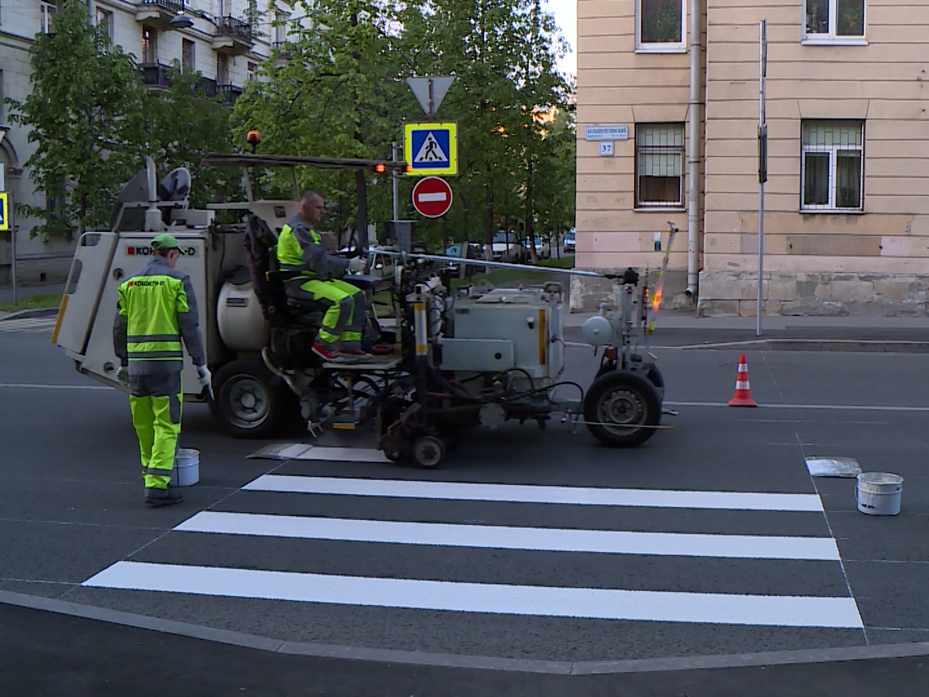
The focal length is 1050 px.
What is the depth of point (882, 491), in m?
7.129
